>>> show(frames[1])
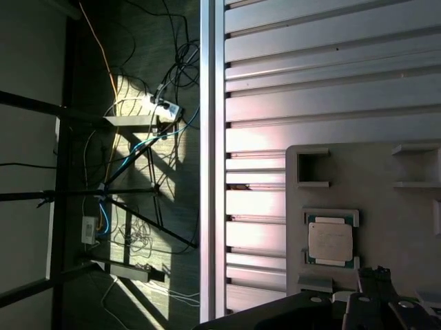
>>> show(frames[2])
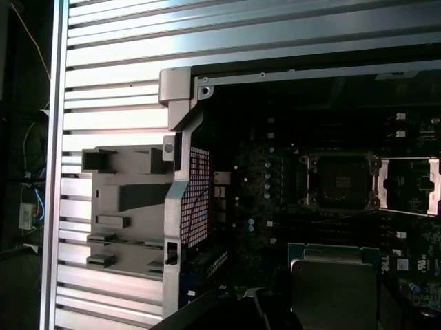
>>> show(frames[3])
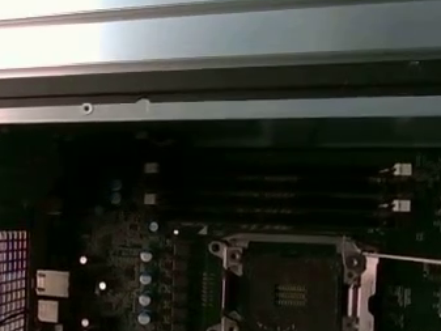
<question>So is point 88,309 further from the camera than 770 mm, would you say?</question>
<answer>no</answer>
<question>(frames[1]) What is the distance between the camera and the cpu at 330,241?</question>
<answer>311 mm</answer>
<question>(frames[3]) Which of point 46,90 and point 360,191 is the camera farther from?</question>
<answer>point 360,191</answer>
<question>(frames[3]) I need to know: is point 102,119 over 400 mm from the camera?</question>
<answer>no</answer>
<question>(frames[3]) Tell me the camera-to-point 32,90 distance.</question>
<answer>183 mm</answer>
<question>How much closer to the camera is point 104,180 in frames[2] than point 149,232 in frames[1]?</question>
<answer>1166 mm</answer>
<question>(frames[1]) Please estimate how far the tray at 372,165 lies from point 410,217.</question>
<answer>73 mm</answer>
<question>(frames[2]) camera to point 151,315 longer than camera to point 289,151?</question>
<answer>yes</answer>
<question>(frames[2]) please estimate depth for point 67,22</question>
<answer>377 mm</answer>
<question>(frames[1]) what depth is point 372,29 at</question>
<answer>327 mm</answer>
